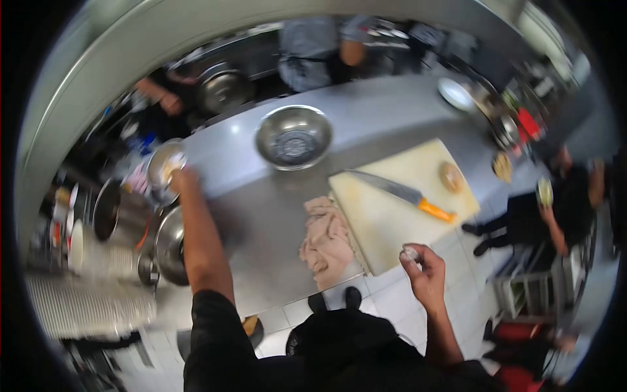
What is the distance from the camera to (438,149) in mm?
613

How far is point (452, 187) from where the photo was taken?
1.715ft

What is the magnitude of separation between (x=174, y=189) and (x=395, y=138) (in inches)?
28.29

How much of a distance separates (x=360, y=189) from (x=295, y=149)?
0.233 metres

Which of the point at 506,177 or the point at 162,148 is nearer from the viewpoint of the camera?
the point at 162,148

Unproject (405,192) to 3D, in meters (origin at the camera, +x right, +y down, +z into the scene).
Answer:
(0.247, -0.020, 0.539)

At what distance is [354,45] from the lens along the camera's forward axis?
544 mm

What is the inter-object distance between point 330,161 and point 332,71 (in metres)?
0.405

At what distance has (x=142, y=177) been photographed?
1.941 feet

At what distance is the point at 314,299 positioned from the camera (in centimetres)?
121.7

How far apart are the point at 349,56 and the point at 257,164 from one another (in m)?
0.516

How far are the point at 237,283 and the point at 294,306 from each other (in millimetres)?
881

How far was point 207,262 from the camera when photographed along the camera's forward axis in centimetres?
29.0

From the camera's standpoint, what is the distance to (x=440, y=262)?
29.6 cm

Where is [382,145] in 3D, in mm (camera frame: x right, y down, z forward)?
(223, -191, 672)

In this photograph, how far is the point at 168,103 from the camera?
2.395 feet

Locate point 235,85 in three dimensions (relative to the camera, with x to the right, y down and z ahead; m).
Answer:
(-0.558, -0.759, 1.089)

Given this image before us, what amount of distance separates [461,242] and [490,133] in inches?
39.16

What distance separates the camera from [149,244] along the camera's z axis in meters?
0.404
